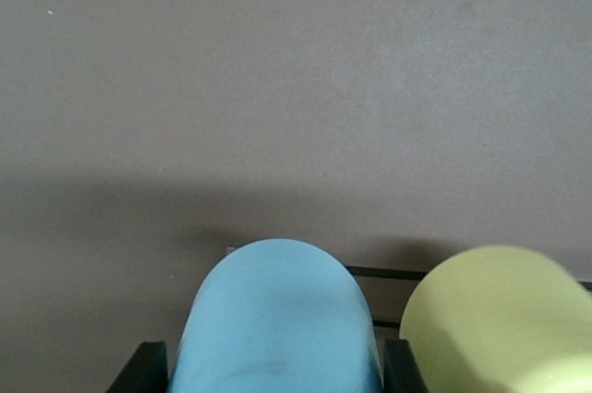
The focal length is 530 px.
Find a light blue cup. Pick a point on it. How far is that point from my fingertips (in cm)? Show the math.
Where the fingertips would meet: pixel (275, 362), depth ~ 16.4 cm
Light blue cup: pixel (274, 374), depth ~ 12.3 cm
Forward = object depth - fingertip depth = 12.3 - 16.4 = -4.1 cm
Right of the fingertips ~ 0.2 cm
Down from the fingertips ~ -1.3 cm
Distance = sqrt(forward**2 + right**2 + down**2) = sqrt((-4.1)**2 + 0.2**2 + (-1.3)**2) = 4.3 cm
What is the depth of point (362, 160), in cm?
28.4
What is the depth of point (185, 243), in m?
0.285
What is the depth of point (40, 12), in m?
0.278
